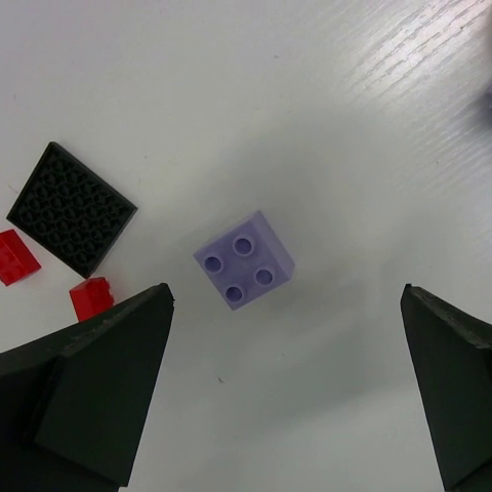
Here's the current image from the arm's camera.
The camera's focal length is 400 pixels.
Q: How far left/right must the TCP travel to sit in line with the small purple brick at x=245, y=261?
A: Left: 1.8 cm.
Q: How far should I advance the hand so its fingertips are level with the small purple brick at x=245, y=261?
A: 2.3 cm.
